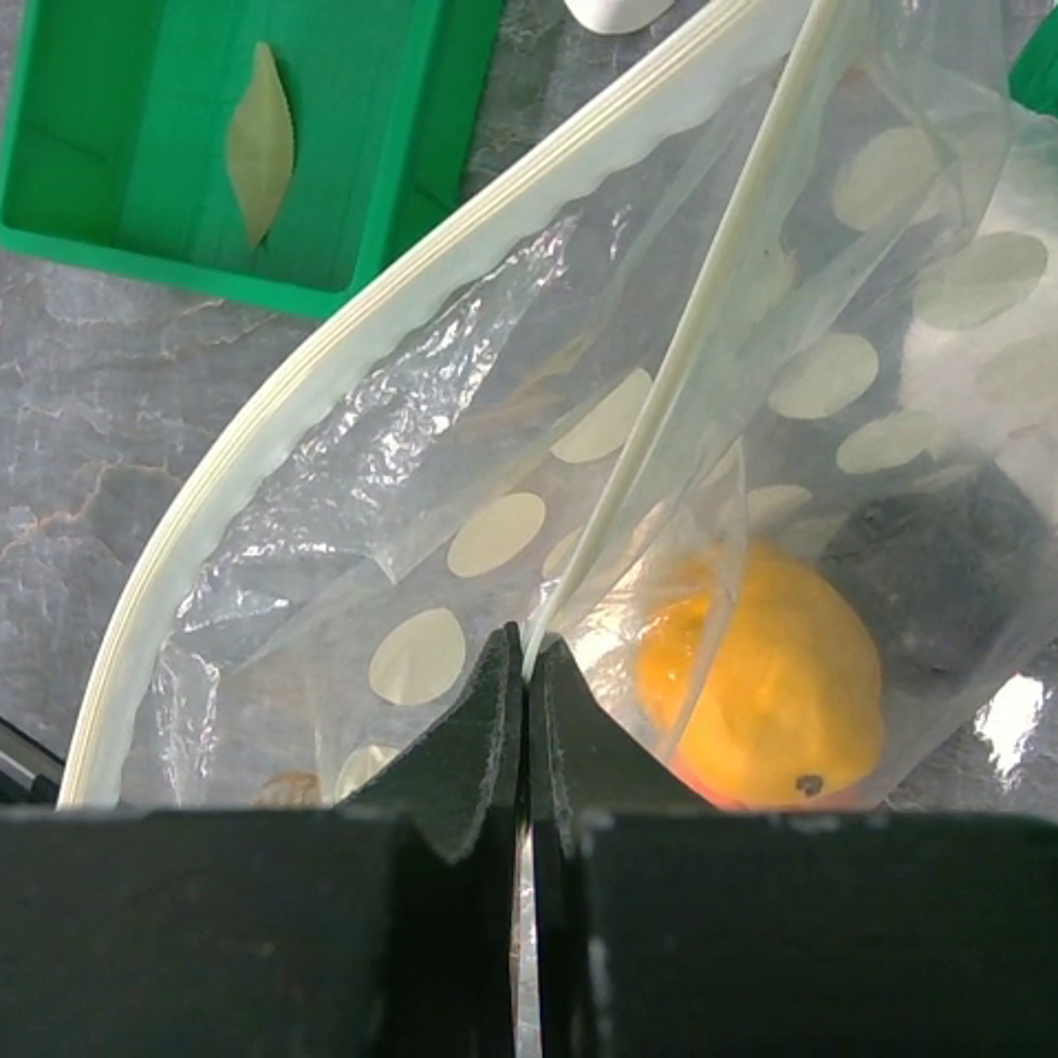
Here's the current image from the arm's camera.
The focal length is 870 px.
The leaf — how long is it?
Measured end to end, the leaf is approximately 10 cm.
